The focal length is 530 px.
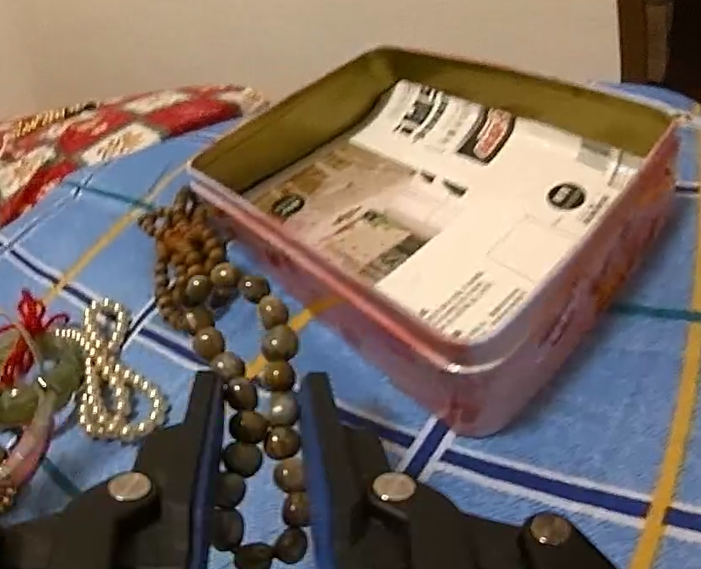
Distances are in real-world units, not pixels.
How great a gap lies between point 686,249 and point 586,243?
0.081m

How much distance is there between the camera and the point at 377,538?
0.073 m

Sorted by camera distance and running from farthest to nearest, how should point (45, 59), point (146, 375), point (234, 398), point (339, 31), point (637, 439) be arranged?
1. point (45, 59)
2. point (339, 31)
3. point (146, 375)
4. point (637, 439)
5. point (234, 398)

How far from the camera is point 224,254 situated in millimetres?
228

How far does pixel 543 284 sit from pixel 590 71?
1.210m

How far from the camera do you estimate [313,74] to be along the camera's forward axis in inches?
55.05

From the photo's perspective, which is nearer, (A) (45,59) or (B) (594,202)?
(B) (594,202)

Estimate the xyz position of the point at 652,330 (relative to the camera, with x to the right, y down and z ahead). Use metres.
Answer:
(0.110, 0.017, 0.166)

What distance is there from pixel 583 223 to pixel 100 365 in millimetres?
217

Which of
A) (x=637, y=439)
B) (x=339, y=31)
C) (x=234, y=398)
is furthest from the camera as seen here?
(x=339, y=31)

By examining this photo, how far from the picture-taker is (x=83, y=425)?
0.192 meters

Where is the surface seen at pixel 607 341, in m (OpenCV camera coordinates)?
(0.093, 0.021, 0.170)

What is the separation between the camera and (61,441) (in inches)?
7.43

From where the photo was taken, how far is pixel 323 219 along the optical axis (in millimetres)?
263

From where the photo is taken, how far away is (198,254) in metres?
0.228

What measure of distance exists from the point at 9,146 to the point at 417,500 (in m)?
0.633

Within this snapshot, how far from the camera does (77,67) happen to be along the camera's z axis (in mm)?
1702

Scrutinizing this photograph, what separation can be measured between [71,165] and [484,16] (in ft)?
3.410

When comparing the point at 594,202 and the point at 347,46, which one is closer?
the point at 594,202

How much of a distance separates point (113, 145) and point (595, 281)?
0.458 m

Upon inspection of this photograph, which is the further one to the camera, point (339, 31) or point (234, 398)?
point (339, 31)

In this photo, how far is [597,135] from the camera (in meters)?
0.222

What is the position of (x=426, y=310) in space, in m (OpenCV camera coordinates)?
(0.030, 0.010, 0.203)
